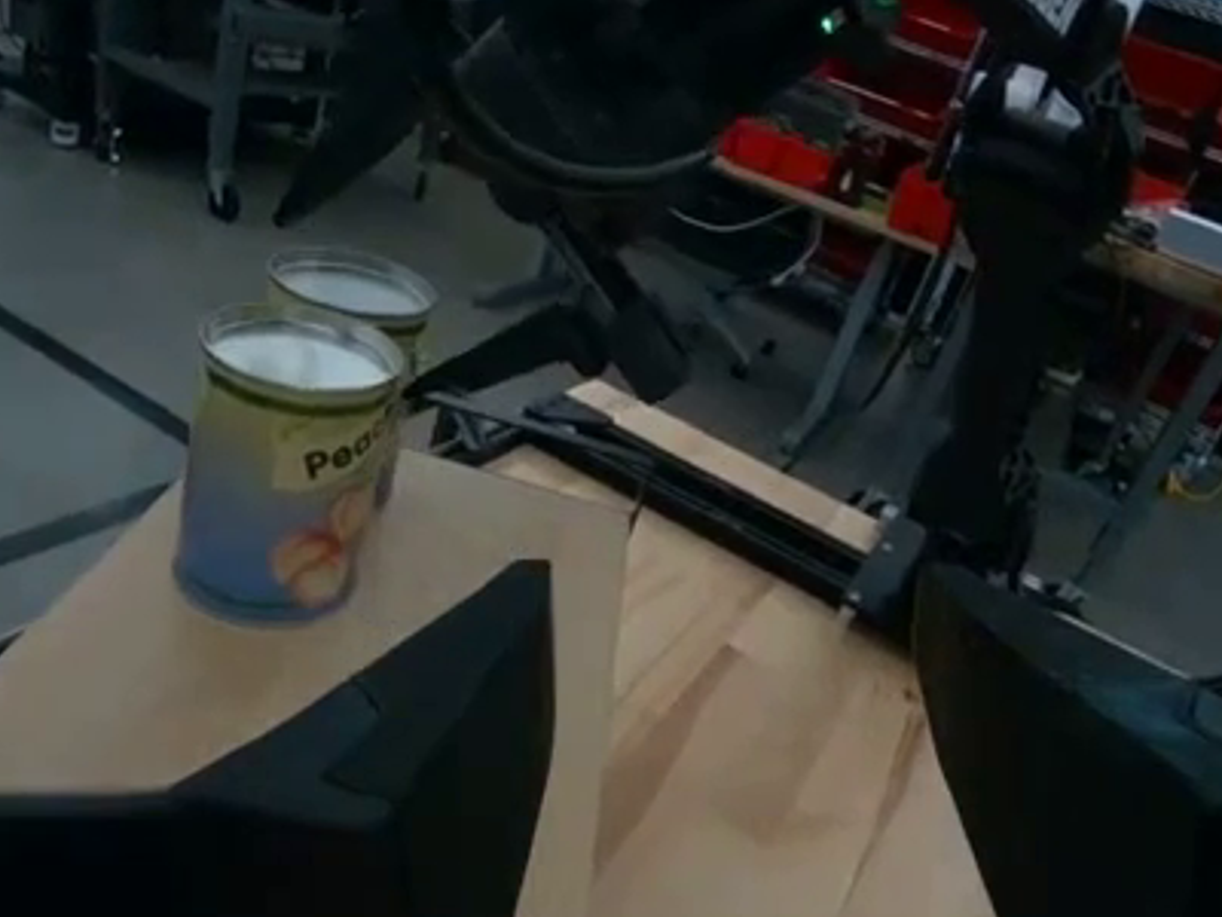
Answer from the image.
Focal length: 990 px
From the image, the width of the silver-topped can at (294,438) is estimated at 61 millimeters.
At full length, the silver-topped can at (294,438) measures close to 111 millimeters.
